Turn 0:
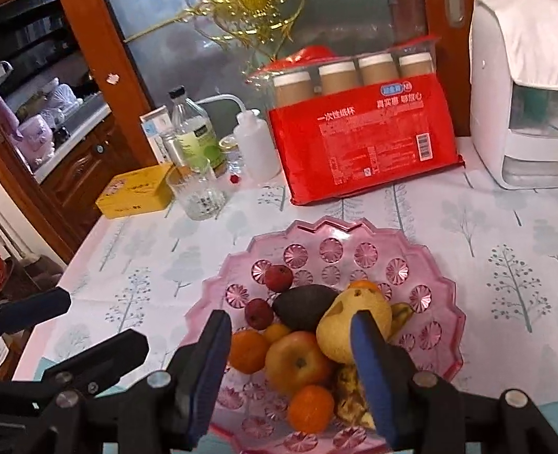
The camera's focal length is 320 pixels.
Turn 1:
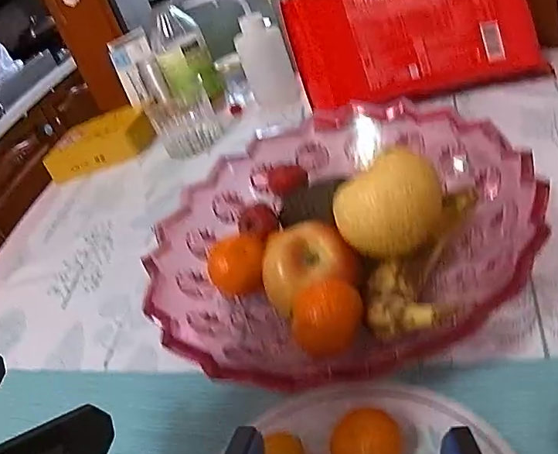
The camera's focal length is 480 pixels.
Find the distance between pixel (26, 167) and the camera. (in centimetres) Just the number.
149.8
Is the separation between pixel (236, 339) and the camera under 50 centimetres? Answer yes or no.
Yes.
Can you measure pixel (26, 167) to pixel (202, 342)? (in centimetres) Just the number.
152.4
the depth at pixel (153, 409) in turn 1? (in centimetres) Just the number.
31.7
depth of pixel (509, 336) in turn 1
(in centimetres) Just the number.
26.6
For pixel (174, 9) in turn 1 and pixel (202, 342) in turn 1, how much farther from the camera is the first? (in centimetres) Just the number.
35.1
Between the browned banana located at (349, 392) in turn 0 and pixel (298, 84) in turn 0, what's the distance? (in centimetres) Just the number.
39.2
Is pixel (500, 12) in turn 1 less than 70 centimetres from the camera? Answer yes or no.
Yes.
